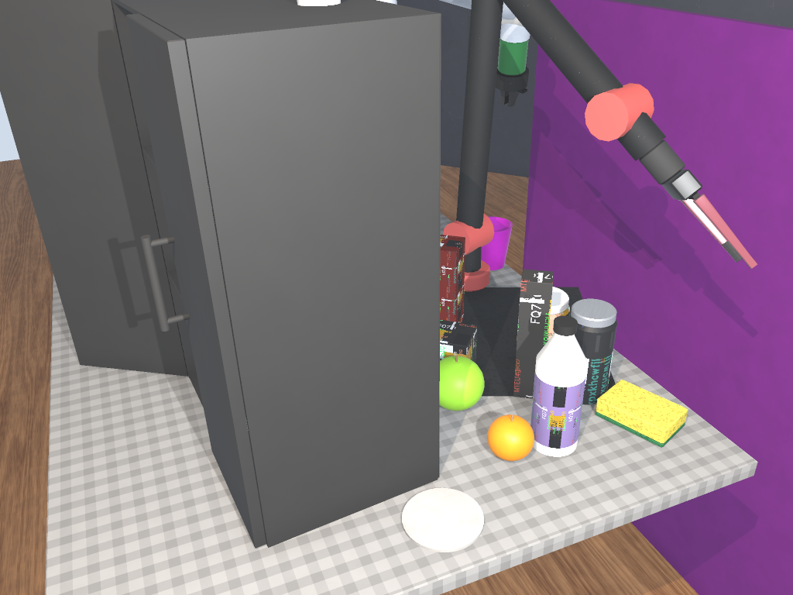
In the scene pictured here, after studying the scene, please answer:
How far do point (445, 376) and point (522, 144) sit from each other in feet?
11.120

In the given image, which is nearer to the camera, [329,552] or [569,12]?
[329,552]

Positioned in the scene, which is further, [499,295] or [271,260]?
[499,295]

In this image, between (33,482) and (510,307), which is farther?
(33,482)

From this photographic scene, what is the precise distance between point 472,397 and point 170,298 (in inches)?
19.19

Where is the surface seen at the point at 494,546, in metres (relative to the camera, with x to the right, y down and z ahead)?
(0.117, 0.298, 0.849)

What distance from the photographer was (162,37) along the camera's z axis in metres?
0.589

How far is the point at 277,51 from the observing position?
0.612m

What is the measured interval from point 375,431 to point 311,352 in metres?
0.156

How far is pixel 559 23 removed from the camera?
3.456ft

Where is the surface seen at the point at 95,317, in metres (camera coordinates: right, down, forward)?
(-0.488, 0.032, 1.151)

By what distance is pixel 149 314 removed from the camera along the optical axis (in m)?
1.125

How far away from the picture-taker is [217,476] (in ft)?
3.169

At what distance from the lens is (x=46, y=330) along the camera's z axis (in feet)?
9.339

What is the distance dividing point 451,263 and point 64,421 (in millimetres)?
655

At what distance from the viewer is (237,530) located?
2.893 feet

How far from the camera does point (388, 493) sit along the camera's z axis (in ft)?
3.004
